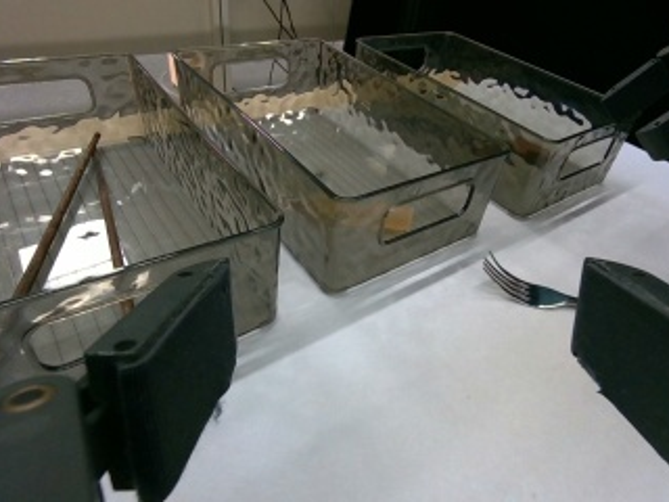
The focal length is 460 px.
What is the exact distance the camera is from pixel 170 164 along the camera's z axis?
381 mm

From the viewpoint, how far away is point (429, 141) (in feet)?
1.257

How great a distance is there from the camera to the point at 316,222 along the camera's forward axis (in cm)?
27.8

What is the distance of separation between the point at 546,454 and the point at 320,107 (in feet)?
1.338

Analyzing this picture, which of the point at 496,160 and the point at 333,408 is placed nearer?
the point at 333,408

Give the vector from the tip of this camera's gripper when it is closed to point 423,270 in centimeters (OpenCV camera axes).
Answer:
(4.6, 0.7, 21.3)

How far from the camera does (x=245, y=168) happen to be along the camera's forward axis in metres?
0.346

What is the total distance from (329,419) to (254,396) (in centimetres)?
4.1

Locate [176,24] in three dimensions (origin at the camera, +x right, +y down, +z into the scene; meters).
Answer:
(-0.436, -0.631, 1.293)

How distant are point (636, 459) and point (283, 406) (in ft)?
0.614

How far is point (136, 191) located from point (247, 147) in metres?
0.101

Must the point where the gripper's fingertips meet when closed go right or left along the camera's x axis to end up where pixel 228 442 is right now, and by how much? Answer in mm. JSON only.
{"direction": "left", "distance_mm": 68}

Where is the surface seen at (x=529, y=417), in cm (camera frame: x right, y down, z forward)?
(10.7, 9.1, 24.0)

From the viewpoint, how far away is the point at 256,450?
21.7cm

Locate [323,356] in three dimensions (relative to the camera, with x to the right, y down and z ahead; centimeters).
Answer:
(-0.6, 6.0, 26.1)

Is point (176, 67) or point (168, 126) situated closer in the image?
point (168, 126)

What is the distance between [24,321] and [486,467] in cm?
21.2

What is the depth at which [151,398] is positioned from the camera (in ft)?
0.208

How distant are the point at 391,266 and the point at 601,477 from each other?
17.1cm

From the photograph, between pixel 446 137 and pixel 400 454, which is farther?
pixel 446 137

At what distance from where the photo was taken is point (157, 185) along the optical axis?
37.3 centimetres

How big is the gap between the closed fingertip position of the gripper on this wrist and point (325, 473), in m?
0.139

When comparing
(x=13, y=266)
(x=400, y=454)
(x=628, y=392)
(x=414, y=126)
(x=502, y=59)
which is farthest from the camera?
(x=502, y=59)

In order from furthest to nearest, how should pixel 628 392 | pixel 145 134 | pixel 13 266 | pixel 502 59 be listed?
pixel 502 59 > pixel 145 134 > pixel 13 266 > pixel 628 392

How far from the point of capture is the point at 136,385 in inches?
2.43

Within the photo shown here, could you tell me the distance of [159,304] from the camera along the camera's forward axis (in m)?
0.076

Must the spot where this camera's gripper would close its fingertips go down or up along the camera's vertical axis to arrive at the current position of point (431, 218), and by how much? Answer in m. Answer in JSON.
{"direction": "up", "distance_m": 0.034}
